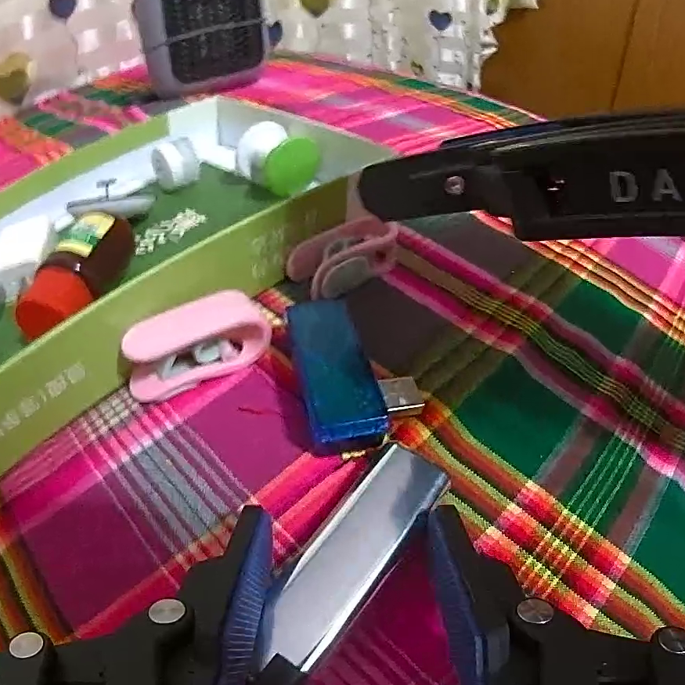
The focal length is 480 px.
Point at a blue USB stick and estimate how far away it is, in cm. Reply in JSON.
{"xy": [340, 373], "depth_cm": 14.2}
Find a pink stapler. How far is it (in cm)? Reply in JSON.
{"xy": [191, 345], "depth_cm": 14.6}
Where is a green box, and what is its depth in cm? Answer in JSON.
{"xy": [50, 380], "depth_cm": 12.6}
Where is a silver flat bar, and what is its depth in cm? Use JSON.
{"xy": [355, 560], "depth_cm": 11.0}
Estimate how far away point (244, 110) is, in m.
0.244
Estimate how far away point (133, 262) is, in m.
0.195
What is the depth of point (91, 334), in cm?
12.9
